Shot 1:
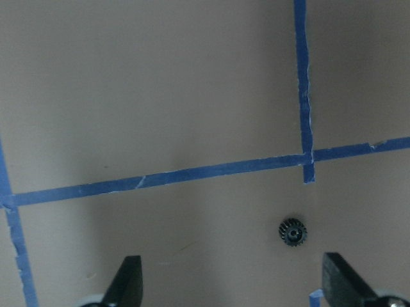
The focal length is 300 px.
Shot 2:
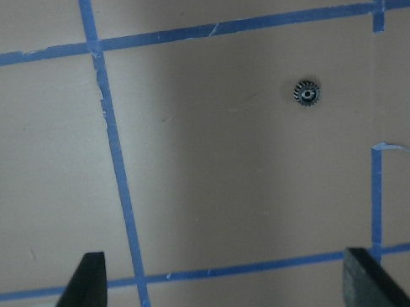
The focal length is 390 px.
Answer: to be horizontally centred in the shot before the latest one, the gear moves left.
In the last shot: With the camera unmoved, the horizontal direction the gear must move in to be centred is left.
